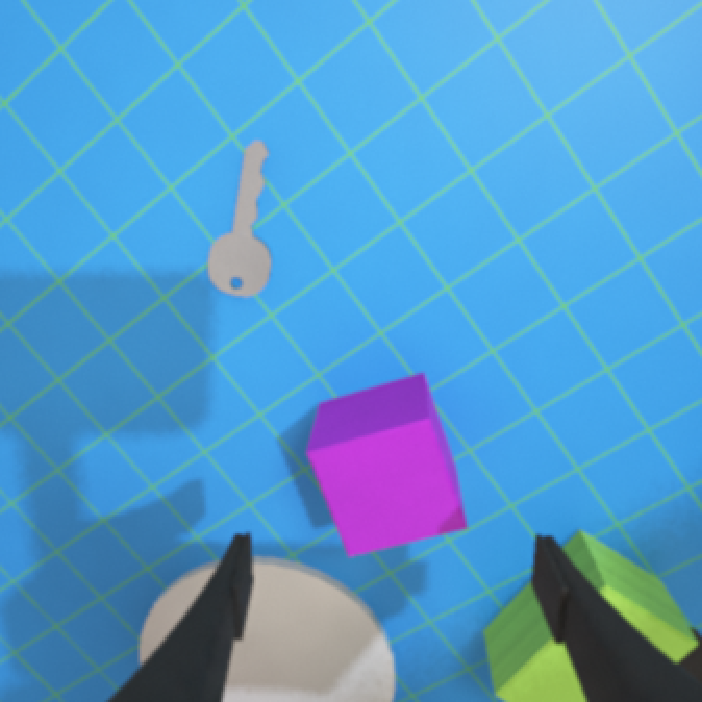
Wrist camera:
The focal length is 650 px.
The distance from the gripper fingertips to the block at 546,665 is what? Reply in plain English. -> The gap is 91 millimetres.
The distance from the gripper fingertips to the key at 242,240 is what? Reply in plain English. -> The gap is 101 millimetres.
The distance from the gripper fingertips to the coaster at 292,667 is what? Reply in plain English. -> The gap is 124 millimetres.
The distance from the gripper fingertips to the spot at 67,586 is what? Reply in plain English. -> The gap is 158 millimetres.
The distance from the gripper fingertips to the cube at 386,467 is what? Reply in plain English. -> The gap is 34 millimetres.
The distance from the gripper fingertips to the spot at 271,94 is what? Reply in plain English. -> The gap is 129 millimetres.
